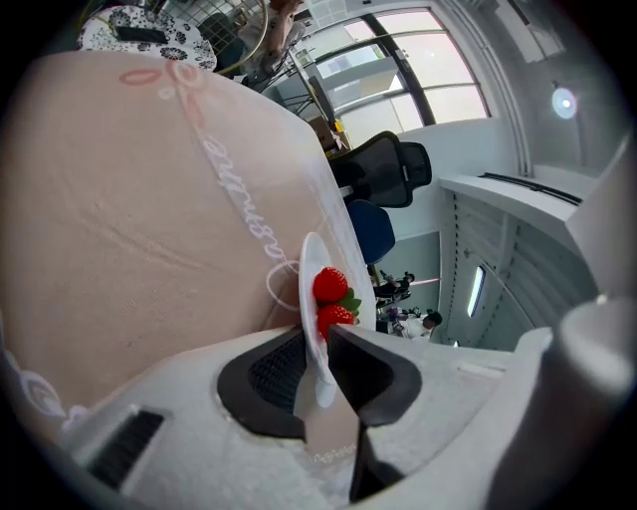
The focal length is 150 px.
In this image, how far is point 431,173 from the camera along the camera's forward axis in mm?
736

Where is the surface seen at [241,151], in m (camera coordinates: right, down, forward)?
(-0.068, -0.089, 0.110)

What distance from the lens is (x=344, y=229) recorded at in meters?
0.361

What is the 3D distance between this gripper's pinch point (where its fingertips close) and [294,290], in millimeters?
46

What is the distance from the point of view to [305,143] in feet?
0.845

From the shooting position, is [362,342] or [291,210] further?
[291,210]

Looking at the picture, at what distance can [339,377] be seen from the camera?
83mm

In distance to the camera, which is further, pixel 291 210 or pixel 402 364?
pixel 291 210

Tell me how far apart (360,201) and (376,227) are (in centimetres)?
21.2

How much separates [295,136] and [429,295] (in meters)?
5.382

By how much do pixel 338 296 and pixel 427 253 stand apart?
443.3cm

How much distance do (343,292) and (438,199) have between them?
4.027m

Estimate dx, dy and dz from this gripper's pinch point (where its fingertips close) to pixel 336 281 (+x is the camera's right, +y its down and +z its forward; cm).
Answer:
(0.9, -2.7, 2.5)

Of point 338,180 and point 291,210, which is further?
point 338,180

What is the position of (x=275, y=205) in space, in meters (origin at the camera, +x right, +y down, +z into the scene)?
(-0.043, -0.046, 0.141)

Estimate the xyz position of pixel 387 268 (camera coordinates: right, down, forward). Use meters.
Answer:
(1.948, 0.461, 4.001)

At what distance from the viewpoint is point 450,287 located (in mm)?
3742

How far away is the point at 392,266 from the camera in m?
3.928

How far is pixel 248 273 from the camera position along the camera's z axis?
9.7 centimetres

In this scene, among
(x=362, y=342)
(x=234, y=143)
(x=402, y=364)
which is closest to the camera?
(x=402, y=364)

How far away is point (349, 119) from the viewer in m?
2.776

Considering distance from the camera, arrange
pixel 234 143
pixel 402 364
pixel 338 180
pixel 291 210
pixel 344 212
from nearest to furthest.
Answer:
pixel 402 364 → pixel 234 143 → pixel 291 210 → pixel 344 212 → pixel 338 180

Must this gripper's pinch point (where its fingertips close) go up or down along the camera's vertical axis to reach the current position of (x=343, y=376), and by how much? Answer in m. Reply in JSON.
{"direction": "down", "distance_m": 0.027}

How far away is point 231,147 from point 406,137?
3774 mm

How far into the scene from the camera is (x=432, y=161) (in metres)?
2.473

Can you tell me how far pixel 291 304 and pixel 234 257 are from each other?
66 millimetres

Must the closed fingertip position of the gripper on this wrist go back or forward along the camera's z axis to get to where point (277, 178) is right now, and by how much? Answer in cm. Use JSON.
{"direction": "forward", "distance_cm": 4.3}
